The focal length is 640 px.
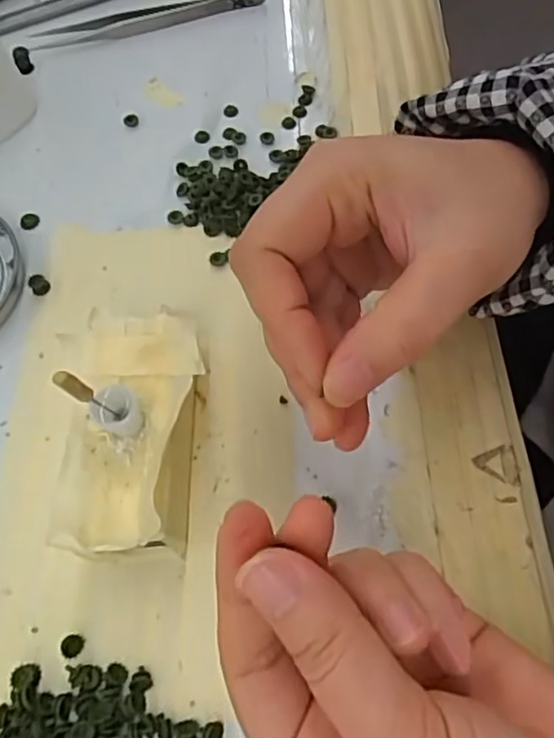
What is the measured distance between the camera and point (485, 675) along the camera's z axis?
0.182 meters

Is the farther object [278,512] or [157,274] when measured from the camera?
[157,274]

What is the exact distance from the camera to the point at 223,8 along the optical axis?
1.133ft

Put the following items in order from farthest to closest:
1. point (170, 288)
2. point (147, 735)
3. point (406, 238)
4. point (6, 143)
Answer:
point (6, 143) → point (170, 288) → point (147, 735) → point (406, 238)

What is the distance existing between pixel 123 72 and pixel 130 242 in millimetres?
104

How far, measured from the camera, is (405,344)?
0.590 feet

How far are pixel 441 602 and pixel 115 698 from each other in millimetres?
113

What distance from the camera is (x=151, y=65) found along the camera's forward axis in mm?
333

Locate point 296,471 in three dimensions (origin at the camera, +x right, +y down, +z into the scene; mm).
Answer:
(9, 37, 252)

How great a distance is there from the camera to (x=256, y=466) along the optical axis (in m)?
0.255

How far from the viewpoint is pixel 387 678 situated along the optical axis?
0.157 meters

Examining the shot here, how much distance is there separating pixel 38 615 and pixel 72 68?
26.3cm

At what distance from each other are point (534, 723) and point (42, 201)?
0.280 meters

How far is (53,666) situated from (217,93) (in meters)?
0.258

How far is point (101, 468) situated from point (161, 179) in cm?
14.9

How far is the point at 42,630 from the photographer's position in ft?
0.790

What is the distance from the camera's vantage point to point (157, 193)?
30.6 cm

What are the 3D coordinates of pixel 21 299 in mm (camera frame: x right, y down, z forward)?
(-108, -32, 290)

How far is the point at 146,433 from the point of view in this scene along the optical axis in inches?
8.97

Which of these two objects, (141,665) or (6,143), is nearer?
(141,665)

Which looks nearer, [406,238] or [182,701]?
[406,238]

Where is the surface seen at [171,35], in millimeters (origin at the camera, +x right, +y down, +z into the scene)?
(-58, -186, 345)

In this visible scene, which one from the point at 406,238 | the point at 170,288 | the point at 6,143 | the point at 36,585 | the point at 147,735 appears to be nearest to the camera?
the point at 406,238
